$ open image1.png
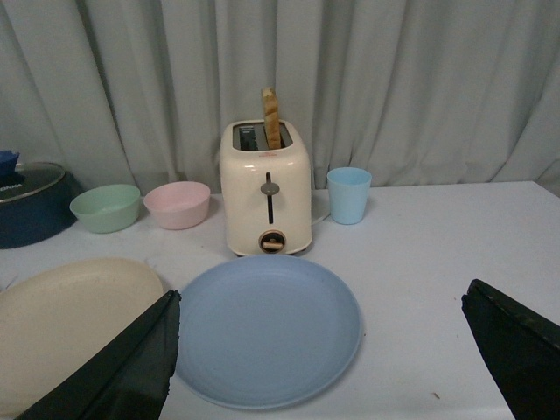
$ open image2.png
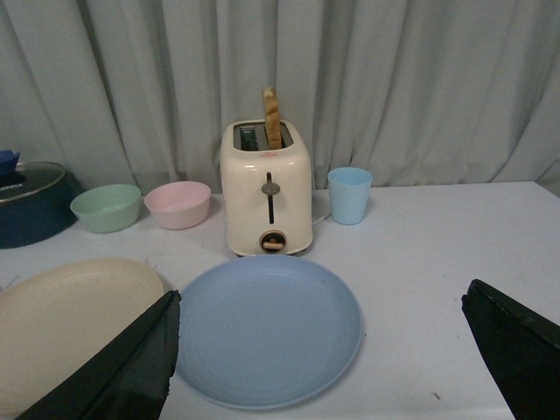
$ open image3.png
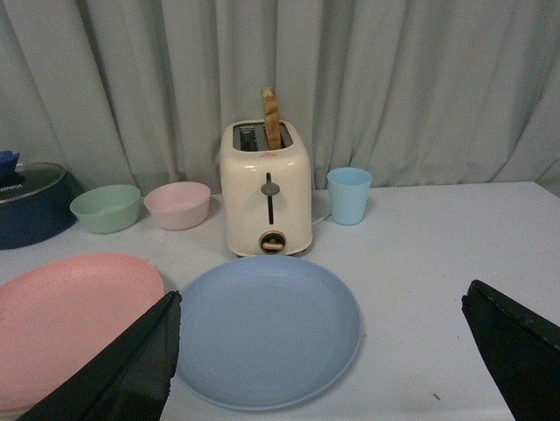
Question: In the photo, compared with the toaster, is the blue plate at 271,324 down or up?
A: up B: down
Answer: B

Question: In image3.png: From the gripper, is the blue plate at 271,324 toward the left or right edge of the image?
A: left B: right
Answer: A

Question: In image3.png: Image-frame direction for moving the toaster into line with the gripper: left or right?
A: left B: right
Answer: B

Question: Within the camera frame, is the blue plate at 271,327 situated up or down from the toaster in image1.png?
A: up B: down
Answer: B

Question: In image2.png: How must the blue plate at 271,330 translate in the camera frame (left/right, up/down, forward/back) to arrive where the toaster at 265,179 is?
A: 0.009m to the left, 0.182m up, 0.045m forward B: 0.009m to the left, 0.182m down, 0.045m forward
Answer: A

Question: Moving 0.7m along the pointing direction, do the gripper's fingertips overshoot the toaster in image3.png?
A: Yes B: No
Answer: A

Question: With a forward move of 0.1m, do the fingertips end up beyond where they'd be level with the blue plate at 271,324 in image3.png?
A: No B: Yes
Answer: A

